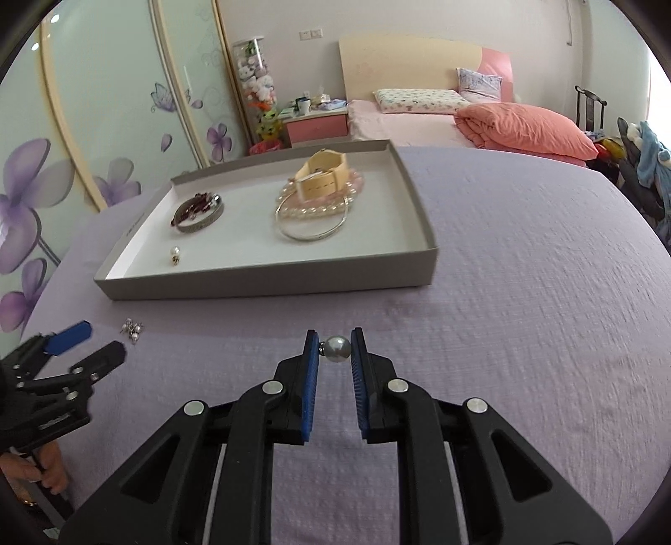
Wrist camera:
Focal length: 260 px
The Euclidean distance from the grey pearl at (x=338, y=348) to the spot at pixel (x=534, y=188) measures 322 millimetres.
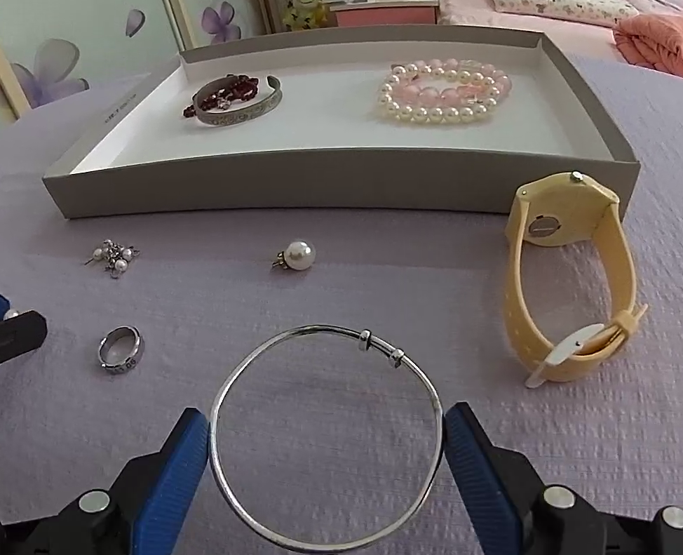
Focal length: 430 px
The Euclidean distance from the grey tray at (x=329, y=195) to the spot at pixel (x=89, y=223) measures 154 millimetres.
